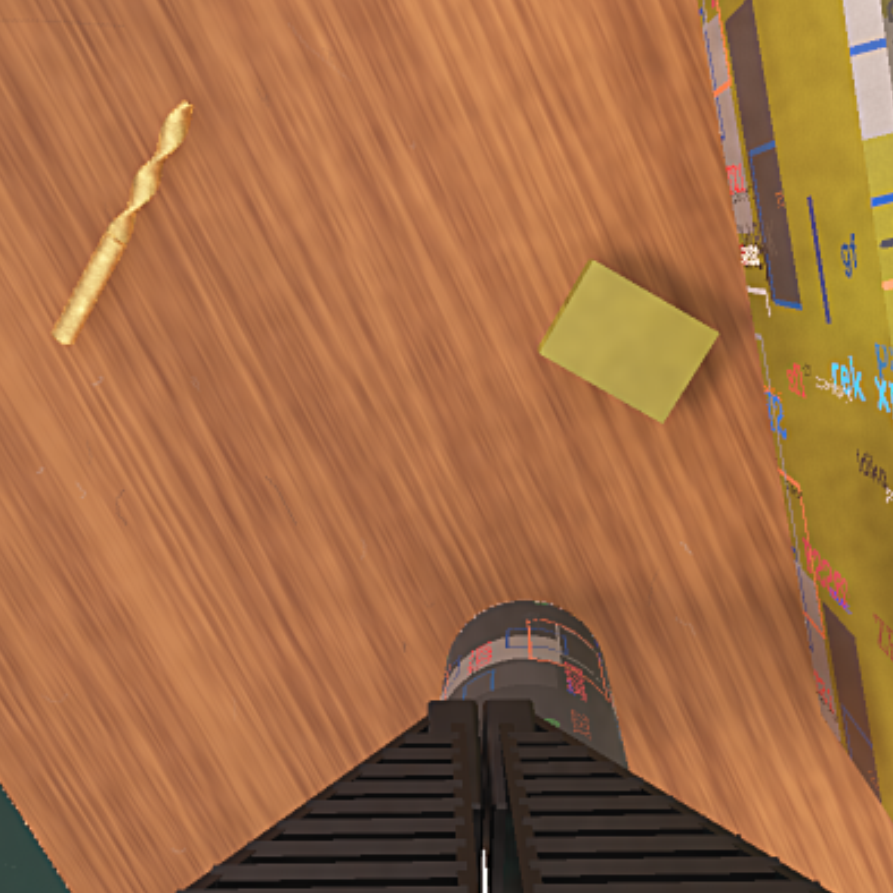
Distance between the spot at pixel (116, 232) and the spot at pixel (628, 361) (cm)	15.8 cm
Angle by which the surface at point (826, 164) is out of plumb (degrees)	0 deg
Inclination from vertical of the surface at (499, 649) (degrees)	0 deg
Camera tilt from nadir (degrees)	12 deg
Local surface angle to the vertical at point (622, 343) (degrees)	90 deg
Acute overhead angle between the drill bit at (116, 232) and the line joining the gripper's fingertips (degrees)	57 deg
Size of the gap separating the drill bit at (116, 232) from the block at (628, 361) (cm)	12.2 cm
